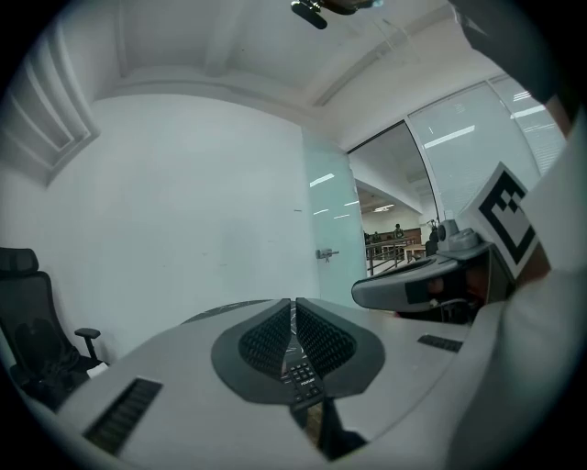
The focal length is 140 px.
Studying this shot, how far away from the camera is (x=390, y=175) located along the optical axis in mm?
2919

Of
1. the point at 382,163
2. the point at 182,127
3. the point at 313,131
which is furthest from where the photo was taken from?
the point at 382,163

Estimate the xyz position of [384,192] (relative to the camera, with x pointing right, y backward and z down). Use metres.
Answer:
(2.202, -2.909, -0.966)

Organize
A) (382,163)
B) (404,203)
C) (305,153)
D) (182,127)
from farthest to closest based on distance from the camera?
(404,203) > (382,163) > (305,153) > (182,127)

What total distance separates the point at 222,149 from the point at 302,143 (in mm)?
900

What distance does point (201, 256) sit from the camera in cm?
80.9

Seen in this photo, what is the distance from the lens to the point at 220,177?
36.93 inches

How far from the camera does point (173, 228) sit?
736 mm

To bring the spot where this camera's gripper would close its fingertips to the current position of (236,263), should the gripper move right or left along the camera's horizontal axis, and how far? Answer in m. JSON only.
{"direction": "left", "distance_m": 0.408}

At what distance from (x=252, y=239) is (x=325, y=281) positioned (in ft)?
2.611

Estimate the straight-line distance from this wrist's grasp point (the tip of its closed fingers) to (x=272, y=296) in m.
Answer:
1.026

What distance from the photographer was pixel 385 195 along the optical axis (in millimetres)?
3129

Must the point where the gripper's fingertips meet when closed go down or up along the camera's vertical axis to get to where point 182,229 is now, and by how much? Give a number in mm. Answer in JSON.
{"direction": "up", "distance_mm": 76}

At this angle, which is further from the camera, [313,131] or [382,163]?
[382,163]

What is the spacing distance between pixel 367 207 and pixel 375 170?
1759 mm

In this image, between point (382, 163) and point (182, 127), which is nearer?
point (182, 127)

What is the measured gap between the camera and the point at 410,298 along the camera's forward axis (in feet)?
0.247

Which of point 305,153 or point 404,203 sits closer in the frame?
point 305,153

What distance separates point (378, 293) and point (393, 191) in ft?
14.028

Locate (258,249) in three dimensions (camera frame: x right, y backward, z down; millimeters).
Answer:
(-263, -1026, 127)

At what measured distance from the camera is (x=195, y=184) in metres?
0.836

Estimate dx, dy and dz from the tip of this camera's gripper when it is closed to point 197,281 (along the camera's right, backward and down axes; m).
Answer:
(-0.625, -0.659, 0.264)

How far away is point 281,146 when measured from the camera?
50.15 inches

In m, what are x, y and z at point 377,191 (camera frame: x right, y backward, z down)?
(1.945, -2.841, -0.948)

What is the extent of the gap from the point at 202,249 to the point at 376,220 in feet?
15.738

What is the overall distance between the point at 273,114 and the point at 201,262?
5.520 ft

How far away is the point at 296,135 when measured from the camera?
1415 millimetres
